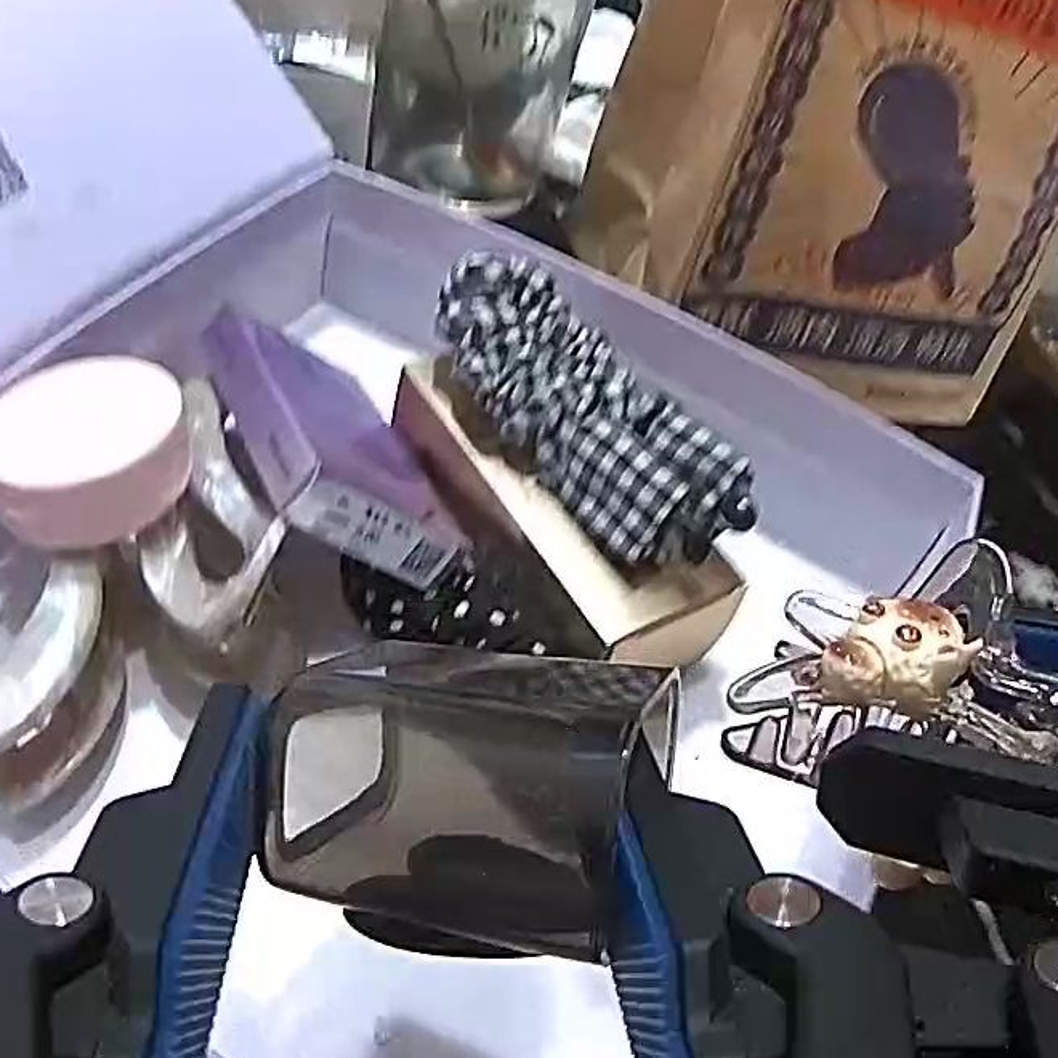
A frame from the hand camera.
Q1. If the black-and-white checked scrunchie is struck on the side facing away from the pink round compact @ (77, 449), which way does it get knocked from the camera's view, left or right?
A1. Left.

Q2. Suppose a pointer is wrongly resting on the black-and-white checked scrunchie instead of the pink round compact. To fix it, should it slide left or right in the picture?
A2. Left.

